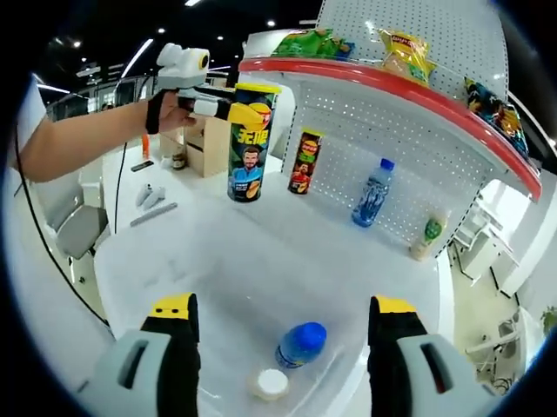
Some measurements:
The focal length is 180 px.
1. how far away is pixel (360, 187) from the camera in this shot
57.8 cm
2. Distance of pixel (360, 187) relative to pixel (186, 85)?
56.0 cm
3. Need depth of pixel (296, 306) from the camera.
34.5 cm
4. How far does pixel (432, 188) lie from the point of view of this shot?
42.8 cm
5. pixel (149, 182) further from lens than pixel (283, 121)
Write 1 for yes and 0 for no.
0
